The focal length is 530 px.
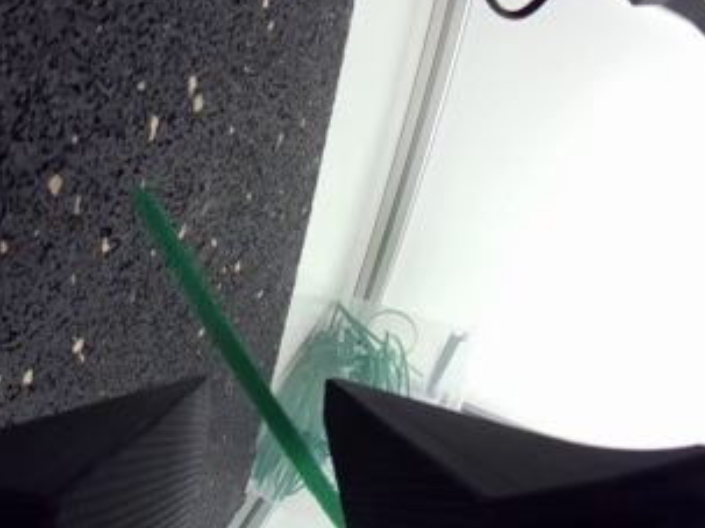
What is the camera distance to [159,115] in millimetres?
141

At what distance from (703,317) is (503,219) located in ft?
1.169

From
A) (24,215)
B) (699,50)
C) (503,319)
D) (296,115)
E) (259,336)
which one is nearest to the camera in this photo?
(24,215)

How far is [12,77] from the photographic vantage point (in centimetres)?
8.4

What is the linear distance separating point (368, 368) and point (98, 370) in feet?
1.322

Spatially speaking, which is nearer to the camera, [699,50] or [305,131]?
[305,131]

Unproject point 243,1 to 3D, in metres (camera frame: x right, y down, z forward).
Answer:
(-0.034, -0.087, 0.157)

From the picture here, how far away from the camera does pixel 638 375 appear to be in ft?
2.454

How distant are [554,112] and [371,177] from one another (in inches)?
10.10

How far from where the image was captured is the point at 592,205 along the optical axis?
654 millimetres

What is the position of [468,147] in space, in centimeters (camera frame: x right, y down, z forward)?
(15.5, -15.0, 67.2)

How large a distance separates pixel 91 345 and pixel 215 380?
137 mm

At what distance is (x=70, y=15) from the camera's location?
0.092 m

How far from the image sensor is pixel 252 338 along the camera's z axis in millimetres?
323

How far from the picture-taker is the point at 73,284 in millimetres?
132

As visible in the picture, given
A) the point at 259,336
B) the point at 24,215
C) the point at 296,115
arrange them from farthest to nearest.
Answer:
the point at 259,336 > the point at 296,115 > the point at 24,215

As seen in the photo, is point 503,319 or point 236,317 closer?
point 236,317

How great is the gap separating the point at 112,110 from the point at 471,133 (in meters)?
0.597

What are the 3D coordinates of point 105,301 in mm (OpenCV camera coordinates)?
(-76, 12, 151)

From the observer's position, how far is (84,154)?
0.116m

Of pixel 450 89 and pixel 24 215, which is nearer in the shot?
pixel 24 215

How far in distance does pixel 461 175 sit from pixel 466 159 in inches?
0.95

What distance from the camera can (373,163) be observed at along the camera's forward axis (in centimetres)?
55.4
